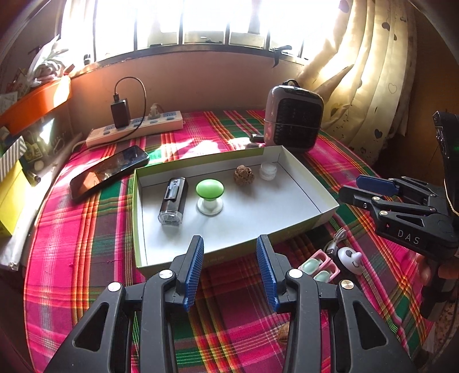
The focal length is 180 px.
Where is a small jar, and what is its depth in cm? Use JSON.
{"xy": [268, 170], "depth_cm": 26.2}
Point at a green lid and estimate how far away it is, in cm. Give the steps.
Position in the image: (209, 188)
Opposite edges: (196, 189), (223, 189)
Apparent span = 223 − 196 = 27 px
True span ≈ 3.3 cm
Depth = focal length × true span ÷ apparent span = 180 × 3.3 ÷ 27 = 22.0 cm
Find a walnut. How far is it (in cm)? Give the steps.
Position in the image: (244, 176)
Opposite edges: (233, 175), (254, 175)
Apparent span = 254 − 233 = 21 px
True span ≈ 2.9 cm
Depth = focal length × true span ÷ apparent span = 180 × 2.9 ÷ 21 = 24.9 cm
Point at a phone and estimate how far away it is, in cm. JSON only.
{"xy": [122, 163], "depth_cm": 26.8}
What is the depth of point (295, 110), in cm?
28.1
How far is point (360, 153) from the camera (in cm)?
73.6
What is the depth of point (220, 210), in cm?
22.3
